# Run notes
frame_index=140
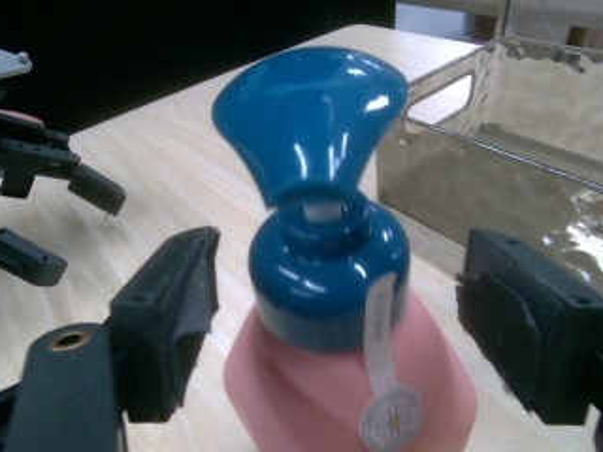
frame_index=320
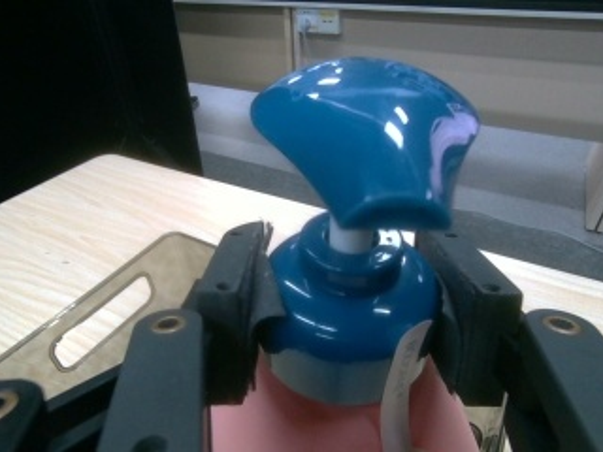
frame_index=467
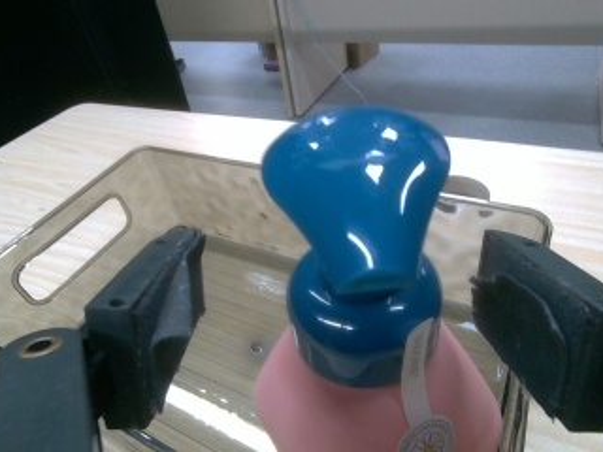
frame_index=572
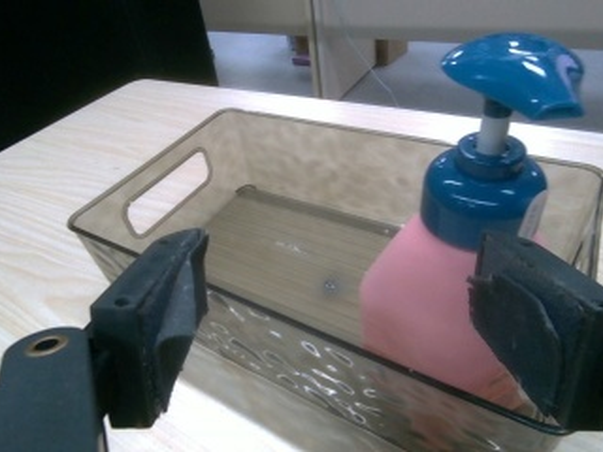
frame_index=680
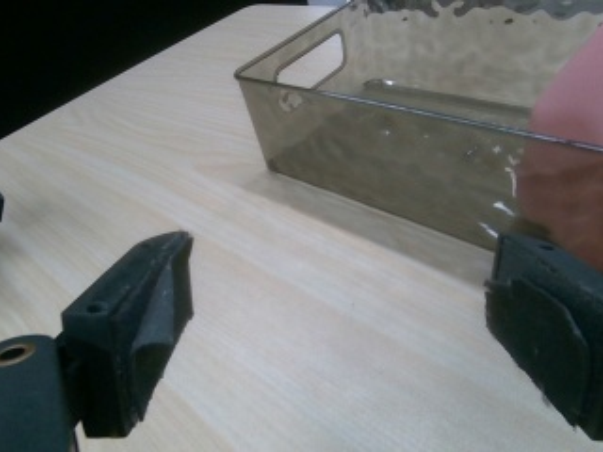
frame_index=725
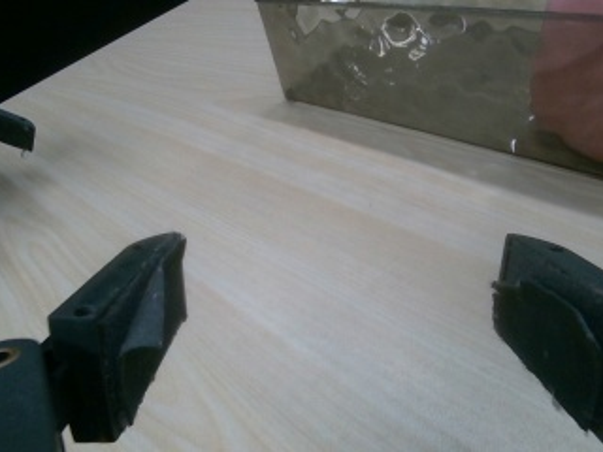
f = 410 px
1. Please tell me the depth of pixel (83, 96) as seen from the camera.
Pixel (83, 96) sits about 16.8 inches away.
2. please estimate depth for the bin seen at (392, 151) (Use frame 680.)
It's 8.4 inches away.
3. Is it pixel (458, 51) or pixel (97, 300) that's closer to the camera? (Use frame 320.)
That's pixel (97, 300).
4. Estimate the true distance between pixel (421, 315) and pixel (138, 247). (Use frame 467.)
10.5 inches or so.
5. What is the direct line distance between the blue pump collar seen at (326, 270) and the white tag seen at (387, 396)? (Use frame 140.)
That's roughly 1.5 inches.
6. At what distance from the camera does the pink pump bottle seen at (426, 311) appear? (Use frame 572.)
Around 5.6 inches.
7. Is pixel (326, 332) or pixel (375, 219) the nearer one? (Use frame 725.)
That would be pixel (326, 332).
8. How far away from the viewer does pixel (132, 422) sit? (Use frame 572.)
Roughly 2.8 inches.
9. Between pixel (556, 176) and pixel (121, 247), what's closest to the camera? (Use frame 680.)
That would be pixel (556, 176).
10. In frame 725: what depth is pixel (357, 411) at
About 6.0 inches.
